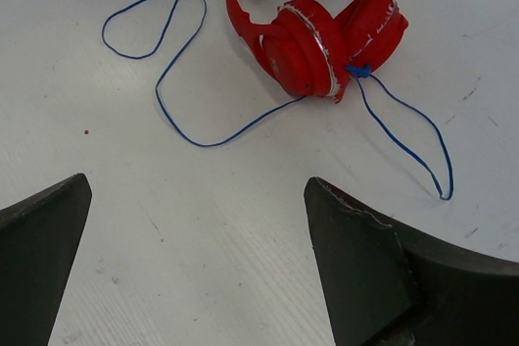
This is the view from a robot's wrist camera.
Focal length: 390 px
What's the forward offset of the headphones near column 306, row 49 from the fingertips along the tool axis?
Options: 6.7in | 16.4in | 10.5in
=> 6.7in
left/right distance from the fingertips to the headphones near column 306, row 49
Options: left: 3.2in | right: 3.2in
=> right: 3.2in
